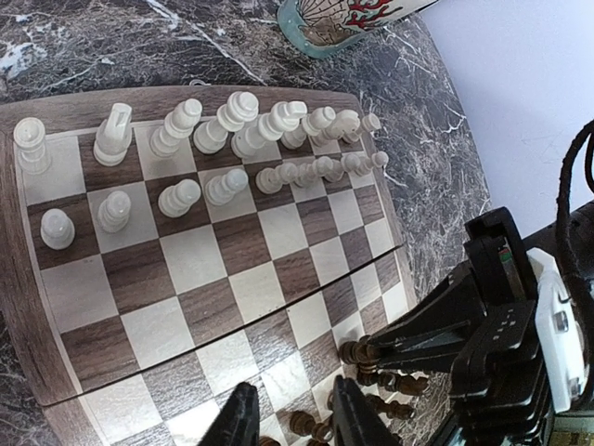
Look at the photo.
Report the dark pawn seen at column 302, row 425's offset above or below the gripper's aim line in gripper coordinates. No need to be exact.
Down: 4 in
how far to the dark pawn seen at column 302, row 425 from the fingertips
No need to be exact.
Approximately 4 in
